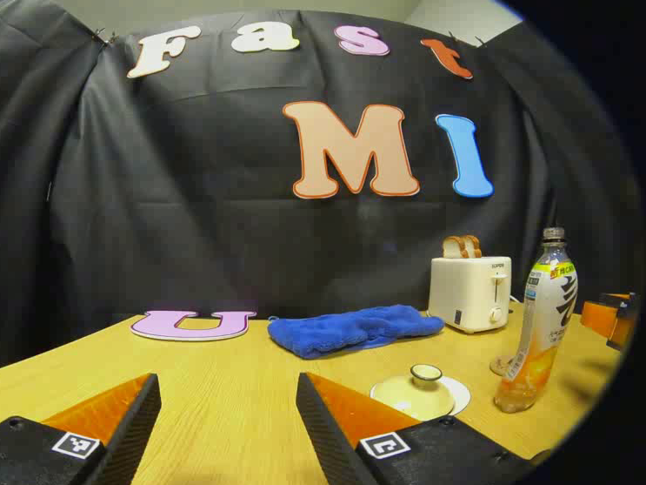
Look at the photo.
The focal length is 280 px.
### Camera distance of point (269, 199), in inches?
29.1 in.

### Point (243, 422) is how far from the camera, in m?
0.212 m.

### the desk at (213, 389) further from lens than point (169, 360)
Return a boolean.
False

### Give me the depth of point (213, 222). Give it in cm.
71.8 cm.

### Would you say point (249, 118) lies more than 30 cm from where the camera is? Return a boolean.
True

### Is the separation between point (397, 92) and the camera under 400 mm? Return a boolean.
False

